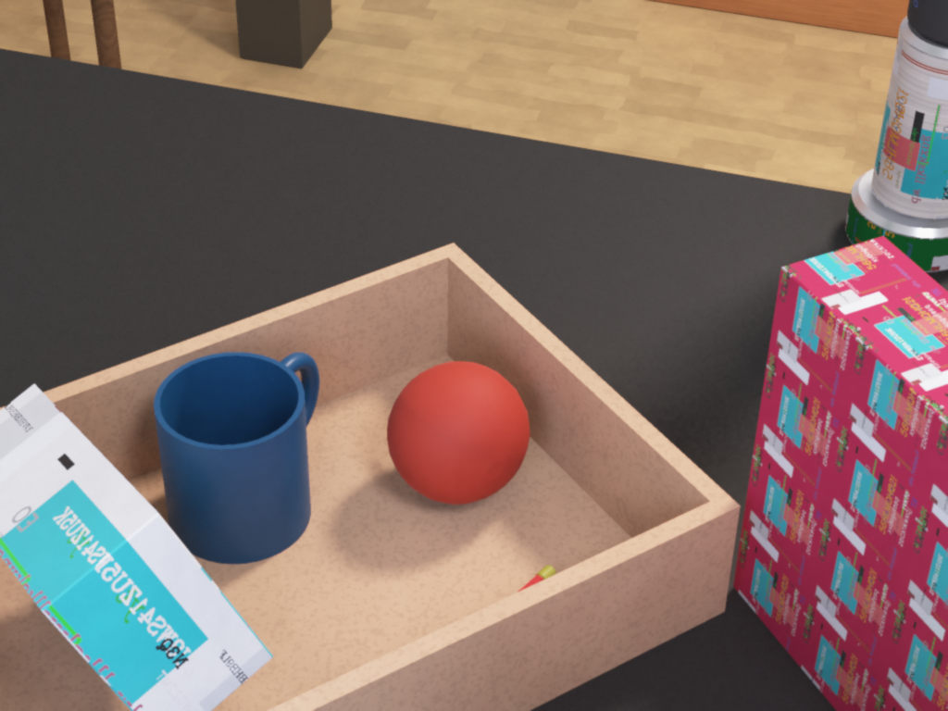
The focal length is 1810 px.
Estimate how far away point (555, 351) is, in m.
0.974
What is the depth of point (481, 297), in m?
1.021
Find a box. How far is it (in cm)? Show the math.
Location: (114, 569)
Endpoints: (44, 614), (159, 514)
Span in the image = sqrt((159 - 44)**2 + (614 - 514)**2) = 152 px
True span ~ 6.0 cm
Distance = focal length * true span / span in the image = 1810 * 6.0 / 152 = 71.4 cm
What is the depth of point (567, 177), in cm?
124.2
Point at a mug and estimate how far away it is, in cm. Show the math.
Location: (240, 480)
Endpoints: (234, 564), (237, 352)
Span in the image = sqrt((237 - 234)**2 + (564 - 352)**2) = 212 px
True span ~ 11.1 cm
Distance = focal length * true span / span in the image = 1810 * 11.1 / 212 = 94.8 cm
